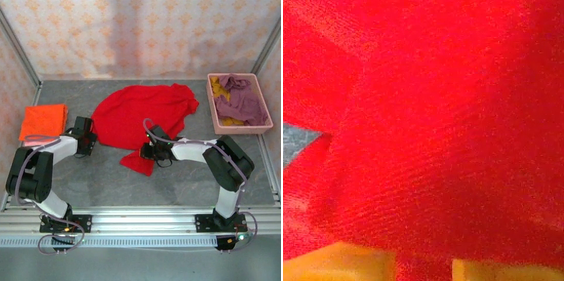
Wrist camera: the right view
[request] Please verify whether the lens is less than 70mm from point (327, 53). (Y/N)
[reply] N.
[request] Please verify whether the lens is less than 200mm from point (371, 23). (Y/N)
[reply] Y.
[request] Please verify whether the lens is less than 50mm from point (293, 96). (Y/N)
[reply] N.
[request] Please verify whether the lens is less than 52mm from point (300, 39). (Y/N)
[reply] N.
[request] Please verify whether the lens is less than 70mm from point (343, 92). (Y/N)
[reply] N.
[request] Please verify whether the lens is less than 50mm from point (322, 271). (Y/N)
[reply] N.
